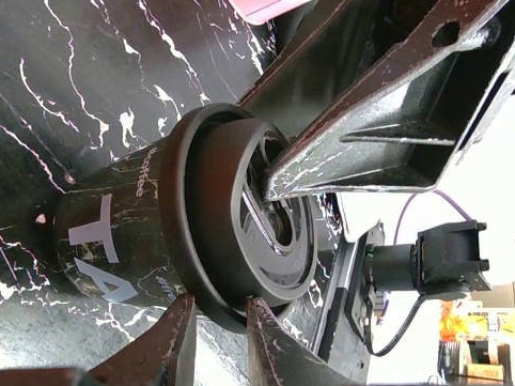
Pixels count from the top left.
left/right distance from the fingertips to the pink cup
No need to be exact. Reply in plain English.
Measured sideways from the fingers, the position of the pink cup is 27 mm to the right.

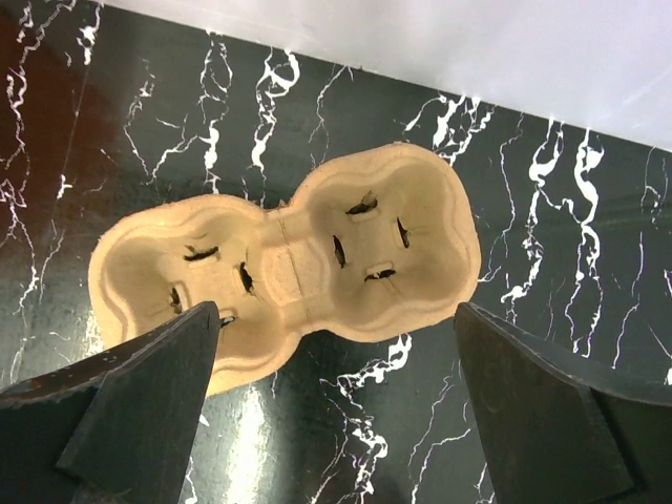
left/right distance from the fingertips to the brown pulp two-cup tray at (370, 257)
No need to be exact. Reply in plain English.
Measured sideways from the fingers, the position of the brown pulp two-cup tray is 22 mm to the right.

